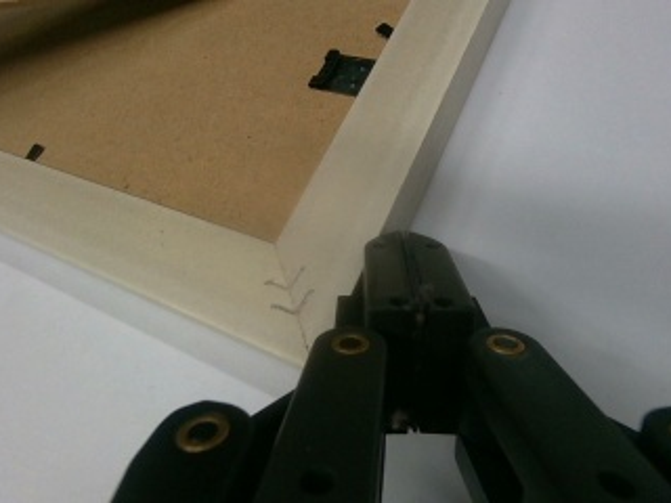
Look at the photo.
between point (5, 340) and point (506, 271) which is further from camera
point (5, 340)
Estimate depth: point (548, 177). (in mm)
117
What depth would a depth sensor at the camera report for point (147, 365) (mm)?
125
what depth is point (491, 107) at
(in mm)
134
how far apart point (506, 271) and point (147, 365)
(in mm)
98
